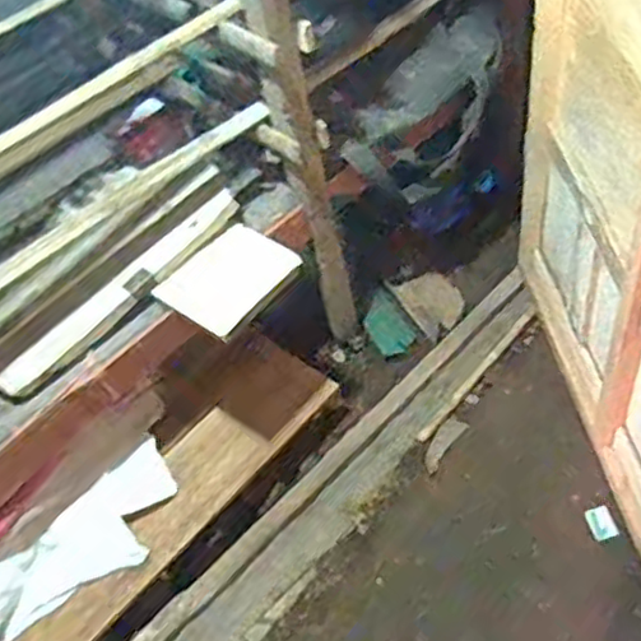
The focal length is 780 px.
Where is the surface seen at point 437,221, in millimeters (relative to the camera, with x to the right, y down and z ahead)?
(280, -235, 1820)

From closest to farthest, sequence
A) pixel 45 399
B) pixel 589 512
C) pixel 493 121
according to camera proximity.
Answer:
1. pixel 45 399
2. pixel 589 512
3. pixel 493 121

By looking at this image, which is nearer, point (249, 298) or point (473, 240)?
point (249, 298)

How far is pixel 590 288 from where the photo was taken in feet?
4.789

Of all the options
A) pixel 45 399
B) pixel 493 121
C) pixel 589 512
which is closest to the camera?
pixel 45 399

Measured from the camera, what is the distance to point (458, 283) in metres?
1.874

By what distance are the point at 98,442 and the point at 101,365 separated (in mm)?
176

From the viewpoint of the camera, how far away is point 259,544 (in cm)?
162.6

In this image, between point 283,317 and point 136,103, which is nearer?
point 136,103

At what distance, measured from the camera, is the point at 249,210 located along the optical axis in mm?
1587

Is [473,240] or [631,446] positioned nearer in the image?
[631,446]

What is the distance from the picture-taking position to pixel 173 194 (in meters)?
1.400

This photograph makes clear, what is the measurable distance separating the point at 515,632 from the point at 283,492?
0.539 meters

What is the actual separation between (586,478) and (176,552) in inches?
31.98

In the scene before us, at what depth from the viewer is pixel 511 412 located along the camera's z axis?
5.567ft

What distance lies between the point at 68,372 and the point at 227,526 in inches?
17.80

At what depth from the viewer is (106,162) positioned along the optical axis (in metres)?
1.660

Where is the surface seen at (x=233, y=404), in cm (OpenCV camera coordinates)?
(-16.3, 16.6, 162.7)

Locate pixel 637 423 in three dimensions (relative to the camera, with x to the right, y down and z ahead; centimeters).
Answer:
(57.5, 18.8, 134.8)

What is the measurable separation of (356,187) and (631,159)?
1.750 ft

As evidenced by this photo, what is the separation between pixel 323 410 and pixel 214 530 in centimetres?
31.2

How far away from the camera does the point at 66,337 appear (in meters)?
1.361

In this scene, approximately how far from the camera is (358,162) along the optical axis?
4.954 feet
